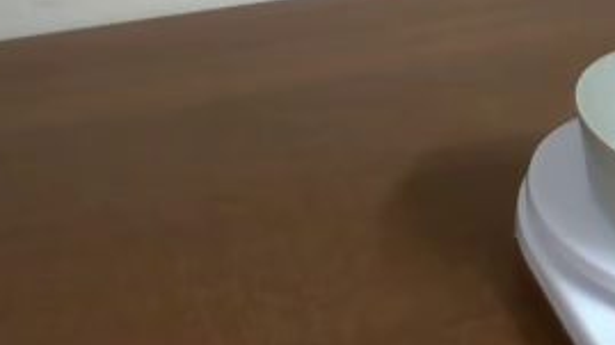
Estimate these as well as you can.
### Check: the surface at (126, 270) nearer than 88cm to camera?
Yes

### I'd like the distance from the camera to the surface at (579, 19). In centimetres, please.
Approx. 55.9cm

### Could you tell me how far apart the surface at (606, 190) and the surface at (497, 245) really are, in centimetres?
Approx. 8.1cm

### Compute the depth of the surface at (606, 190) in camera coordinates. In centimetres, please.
Approx. 28.8cm

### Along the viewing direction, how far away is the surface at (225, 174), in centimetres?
Approx. 42.3cm

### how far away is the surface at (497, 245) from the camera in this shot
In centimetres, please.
Approx. 36.0cm

